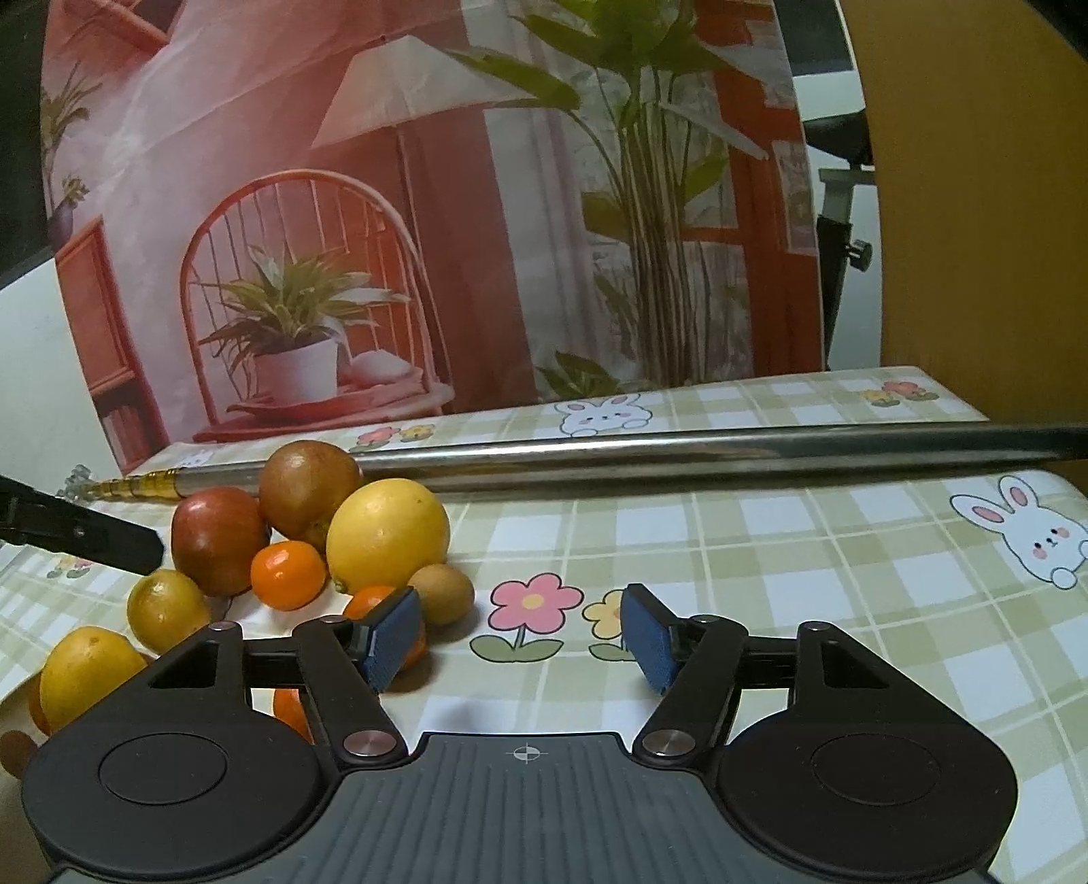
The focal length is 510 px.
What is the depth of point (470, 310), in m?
0.614
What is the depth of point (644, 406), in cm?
39.6
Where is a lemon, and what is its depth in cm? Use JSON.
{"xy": [391, 529], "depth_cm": 21.4}
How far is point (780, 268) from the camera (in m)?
0.528
